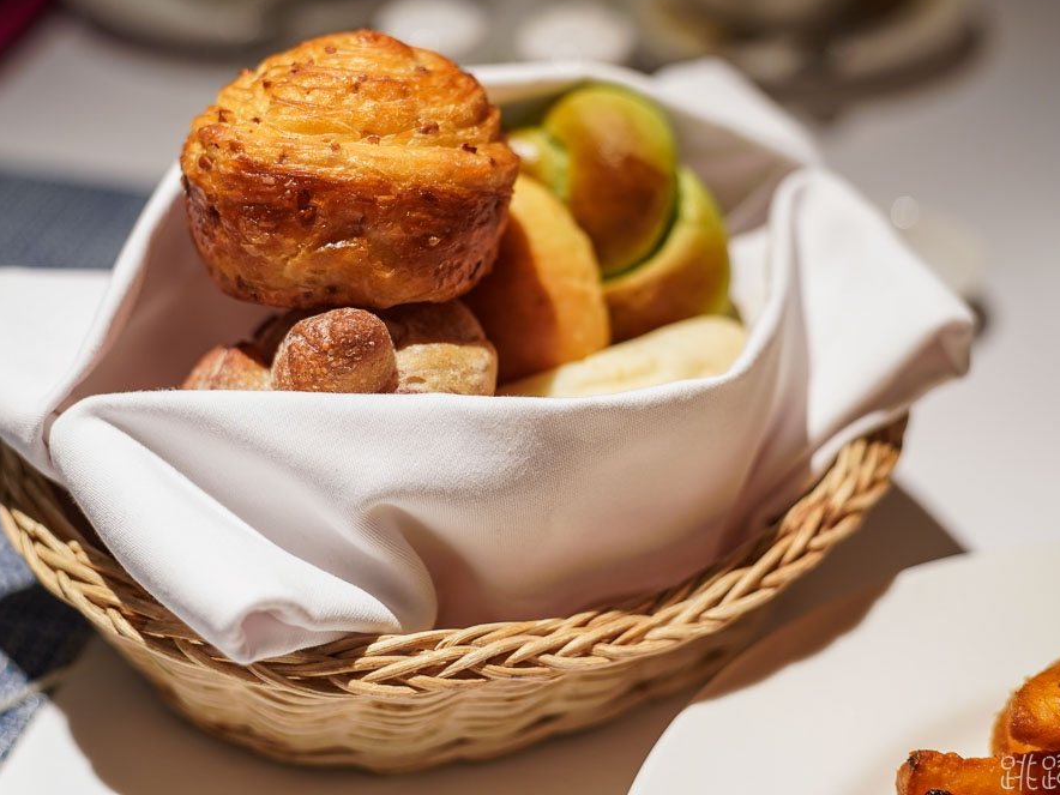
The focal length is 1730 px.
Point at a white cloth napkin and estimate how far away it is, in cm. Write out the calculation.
Position in the image: (441, 461)
Edges: (10, 443), (968, 348)
Size in pixels = sqrt((968 - 10)^2 + (443 - 348)^2) = 963 px
Actual size ≈ 22.1 cm
Depth = focal length * actual size / size in pixels = 1730 * 22.1 / 963 = 39.7 cm
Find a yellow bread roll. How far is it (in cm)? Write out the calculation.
Position in the image: (644, 361)
Edges: (497, 392), (745, 335)
Size in pixels = sqrt((745 - 497)^2 + (392 - 335)^2) = 254 px
Actual size ≈ 6.2 cm
Depth = focal length * actual size / size in pixels = 1730 * 6.2 / 254 = 42.2 cm
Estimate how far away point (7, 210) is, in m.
0.609
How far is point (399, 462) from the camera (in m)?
0.373
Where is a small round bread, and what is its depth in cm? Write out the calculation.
Position in the image: (349, 176)
Edges: (187, 191), (516, 162)
Size in pixels = sqrt((516 - 187)^2 + (191 - 162)^2) = 330 px
Actual size ≈ 7.4 cm
Depth = focal length * actual size / size in pixels = 1730 * 7.4 / 330 = 38.8 cm
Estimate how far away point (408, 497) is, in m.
0.376
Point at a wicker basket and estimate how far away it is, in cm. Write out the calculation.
Position in the image: (438, 667)
Edges: (56, 595), (855, 523)
Size in pixels = sqrt((855 - 56)^2 + (595 - 523)^2) = 802 px
Actual size ≈ 17.9 cm
Depth = focal length * actual size / size in pixels = 1730 * 17.9 / 802 = 38.6 cm
